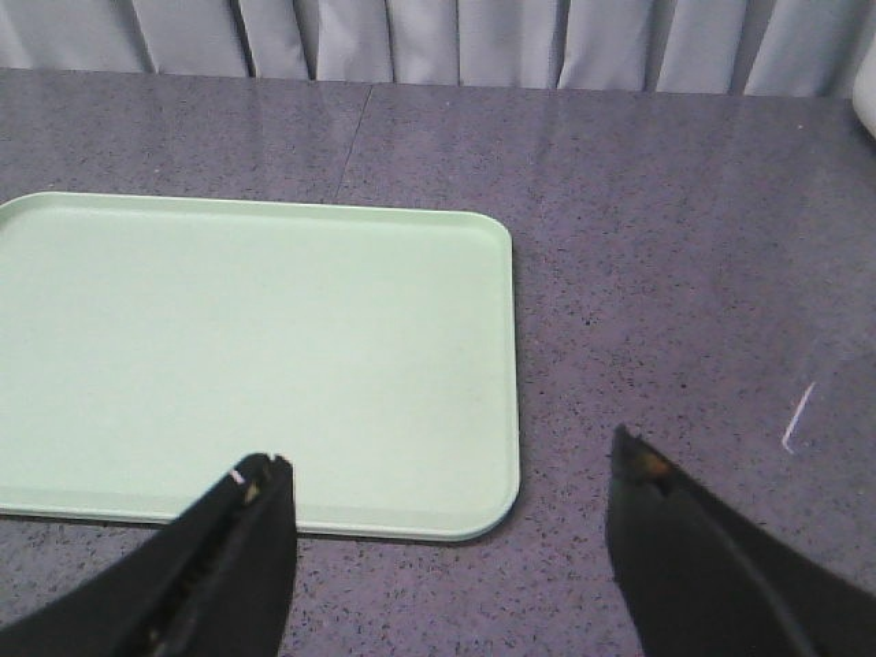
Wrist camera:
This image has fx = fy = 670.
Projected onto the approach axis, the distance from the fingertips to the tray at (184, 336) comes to 11 in.
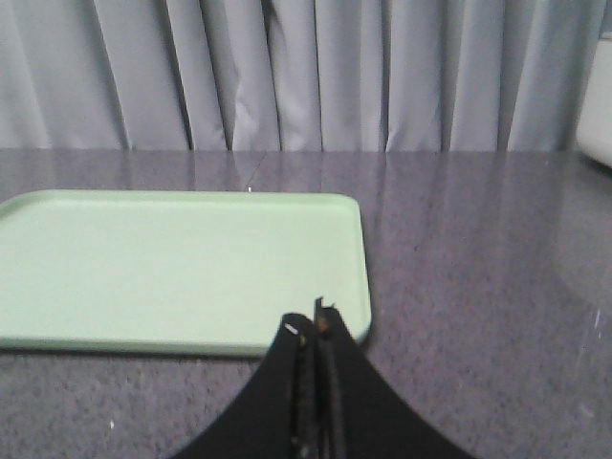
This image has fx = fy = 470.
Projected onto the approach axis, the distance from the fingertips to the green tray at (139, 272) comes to 10 in.
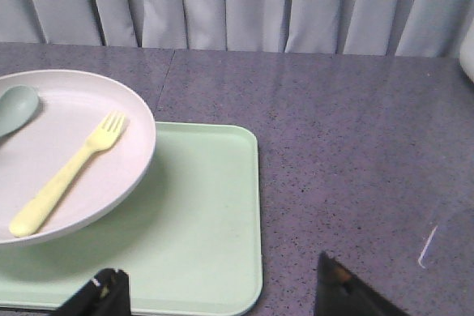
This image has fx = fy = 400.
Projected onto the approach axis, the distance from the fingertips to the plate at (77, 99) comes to 14 in.
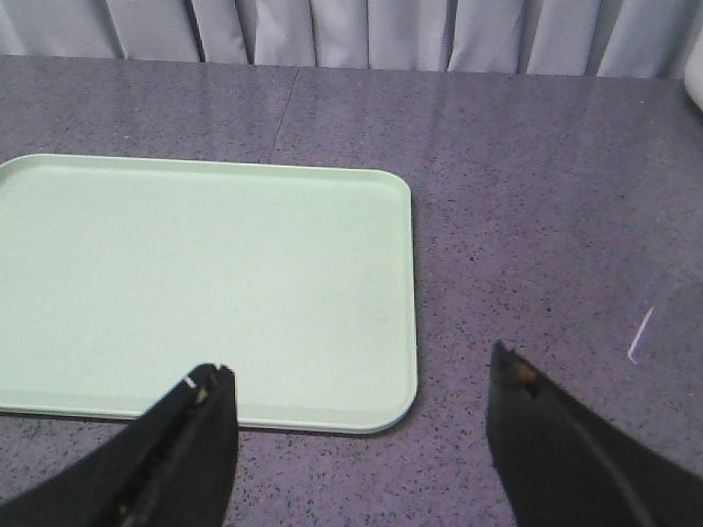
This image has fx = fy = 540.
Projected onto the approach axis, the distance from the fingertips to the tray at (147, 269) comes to 11 in.
